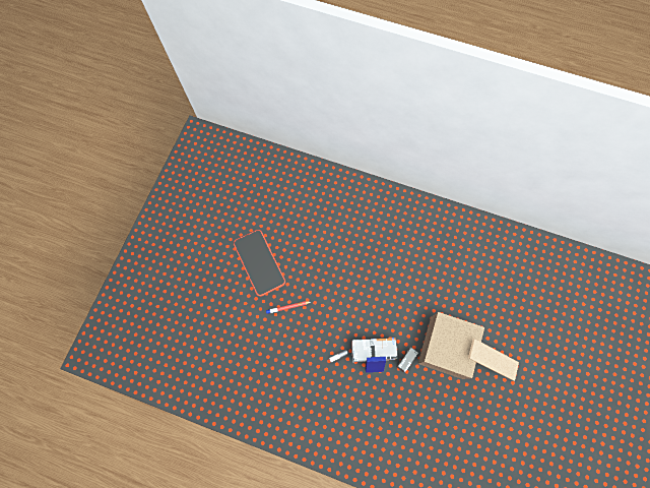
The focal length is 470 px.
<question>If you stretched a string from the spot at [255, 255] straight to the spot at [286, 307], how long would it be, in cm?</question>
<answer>15</answer>
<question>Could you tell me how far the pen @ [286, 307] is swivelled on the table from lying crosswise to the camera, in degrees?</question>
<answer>13</answer>
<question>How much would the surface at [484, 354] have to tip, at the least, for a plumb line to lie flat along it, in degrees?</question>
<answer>54</answer>
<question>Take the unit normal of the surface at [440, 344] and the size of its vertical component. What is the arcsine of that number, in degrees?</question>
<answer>90</answer>
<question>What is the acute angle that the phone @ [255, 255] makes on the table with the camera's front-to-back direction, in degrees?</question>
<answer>26</answer>
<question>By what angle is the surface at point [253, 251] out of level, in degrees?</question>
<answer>0</answer>
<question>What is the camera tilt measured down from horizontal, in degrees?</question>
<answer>73</answer>
